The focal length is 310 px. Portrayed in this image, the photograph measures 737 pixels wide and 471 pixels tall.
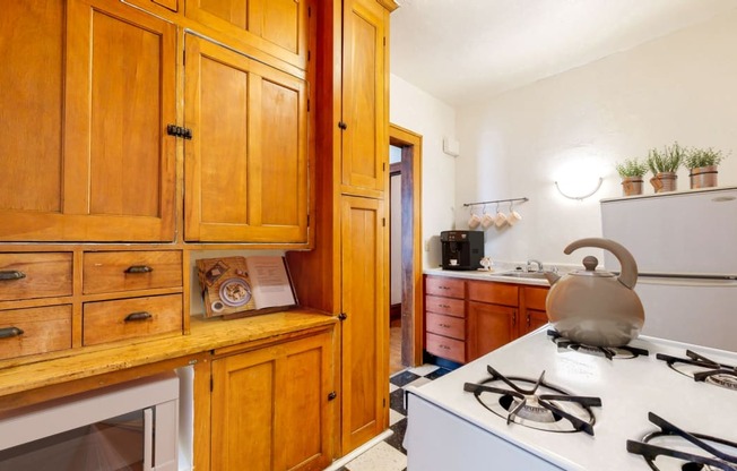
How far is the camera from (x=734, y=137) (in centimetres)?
204

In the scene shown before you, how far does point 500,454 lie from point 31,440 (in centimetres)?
123

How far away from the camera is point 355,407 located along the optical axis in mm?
1750

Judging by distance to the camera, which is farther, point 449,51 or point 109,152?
point 449,51

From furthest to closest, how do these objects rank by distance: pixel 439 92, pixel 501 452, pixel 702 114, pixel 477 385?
1. pixel 439 92
2. pixel 702 114
3. pixel 477 385
4. pixel 501 452

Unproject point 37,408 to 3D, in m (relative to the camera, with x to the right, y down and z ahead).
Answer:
(-0.95, 0.49, 0.90)

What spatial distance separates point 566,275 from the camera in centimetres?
101

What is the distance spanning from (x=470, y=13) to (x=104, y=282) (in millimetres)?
2457

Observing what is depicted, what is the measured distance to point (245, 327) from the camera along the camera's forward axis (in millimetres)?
1398

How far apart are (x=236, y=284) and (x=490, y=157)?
272 centimetres

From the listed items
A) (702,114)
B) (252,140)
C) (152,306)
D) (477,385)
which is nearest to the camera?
(477,385)

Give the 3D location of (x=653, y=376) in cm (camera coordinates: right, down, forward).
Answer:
(71, 35, 77)

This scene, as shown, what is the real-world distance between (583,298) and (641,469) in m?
0.54

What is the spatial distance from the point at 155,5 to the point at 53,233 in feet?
3.07

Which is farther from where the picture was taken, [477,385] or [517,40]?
[517,40]

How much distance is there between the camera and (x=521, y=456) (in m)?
0.52

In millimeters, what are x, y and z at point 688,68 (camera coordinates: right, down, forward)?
(2264, -1178, 2205)

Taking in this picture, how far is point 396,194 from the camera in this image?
4.57 m

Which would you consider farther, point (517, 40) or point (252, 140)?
point (517, 40)

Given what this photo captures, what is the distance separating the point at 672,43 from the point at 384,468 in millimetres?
3414

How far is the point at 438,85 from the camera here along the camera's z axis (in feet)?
9.85

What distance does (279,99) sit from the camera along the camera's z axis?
1591 millimetres

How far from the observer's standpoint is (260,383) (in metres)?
1.35
